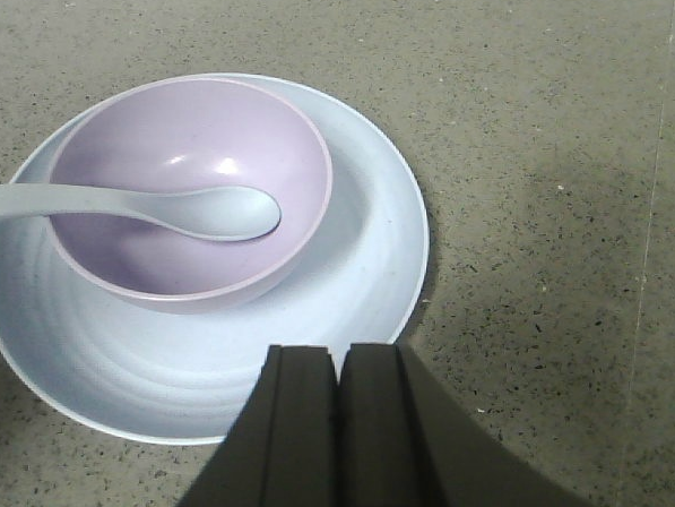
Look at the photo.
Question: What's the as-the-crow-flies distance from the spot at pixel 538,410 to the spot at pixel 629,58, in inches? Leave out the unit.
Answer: 11.6

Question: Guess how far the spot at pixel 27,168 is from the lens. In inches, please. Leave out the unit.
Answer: 11.8

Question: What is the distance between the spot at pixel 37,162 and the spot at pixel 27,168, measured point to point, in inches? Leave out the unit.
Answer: 0.3

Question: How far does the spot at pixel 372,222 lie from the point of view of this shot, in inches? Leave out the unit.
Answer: 12.3

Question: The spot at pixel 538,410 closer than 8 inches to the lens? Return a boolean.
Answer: False

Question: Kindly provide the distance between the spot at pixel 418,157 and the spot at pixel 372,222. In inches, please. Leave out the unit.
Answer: 2.8

